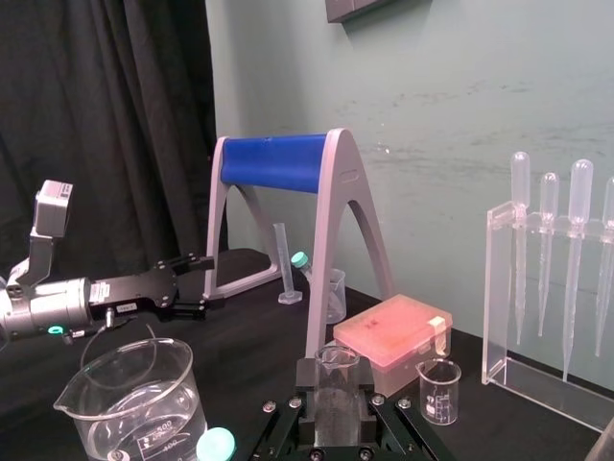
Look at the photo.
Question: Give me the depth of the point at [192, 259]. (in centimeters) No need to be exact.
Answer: That's 50 centimeters.

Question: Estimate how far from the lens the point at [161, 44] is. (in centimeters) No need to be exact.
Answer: Around 91 centimeters.

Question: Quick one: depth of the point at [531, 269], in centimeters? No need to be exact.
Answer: 61 centimeters.

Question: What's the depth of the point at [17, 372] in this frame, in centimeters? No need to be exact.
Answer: 53 centimeters, roughly.

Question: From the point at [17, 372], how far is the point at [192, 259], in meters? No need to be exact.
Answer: Just about 0.30 meters.

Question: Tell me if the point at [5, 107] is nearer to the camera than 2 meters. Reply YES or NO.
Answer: YES

